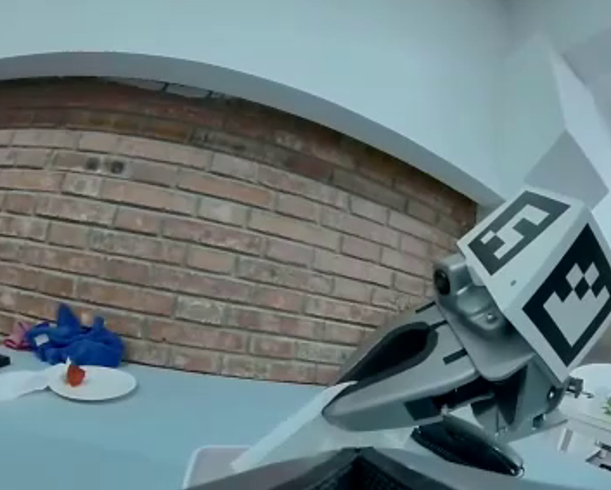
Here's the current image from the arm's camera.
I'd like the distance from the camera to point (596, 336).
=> 3.0 in.
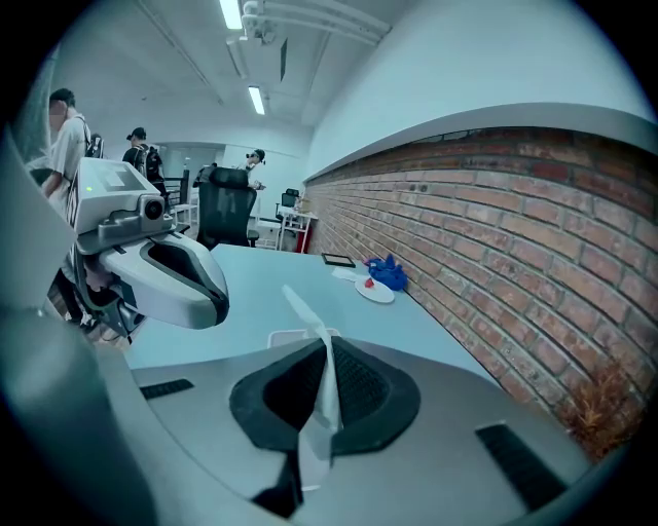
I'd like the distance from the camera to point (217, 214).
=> 45.4 in.
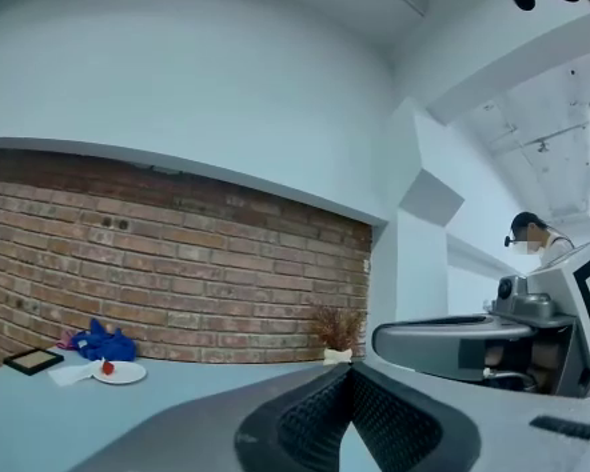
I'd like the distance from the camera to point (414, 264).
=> 32.0 in.
